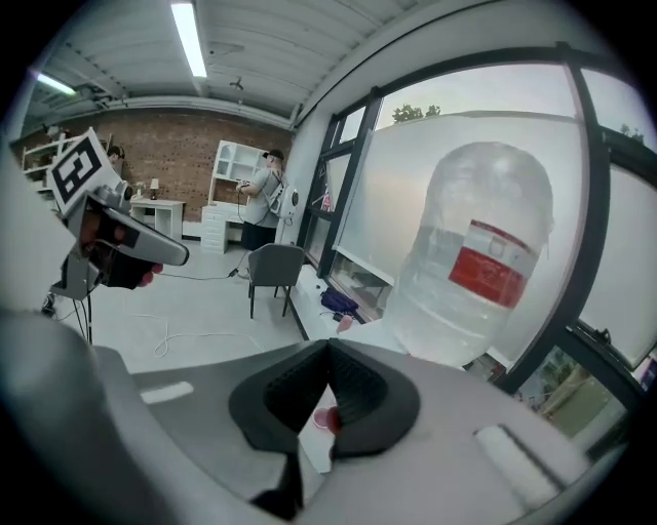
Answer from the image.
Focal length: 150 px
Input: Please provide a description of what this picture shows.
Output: A wide-angle view over a dark gripper shows a large clear plastic bottle with a red and white label beside tall windows, in a room with a brick wall, a grey chair, white furniture and a person standing in the background.
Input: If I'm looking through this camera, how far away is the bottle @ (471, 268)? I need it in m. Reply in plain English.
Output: The bottle @ (471, 268) sits 0.18 m from the camera.
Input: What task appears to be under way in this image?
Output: Possibly handling a large water bottle.
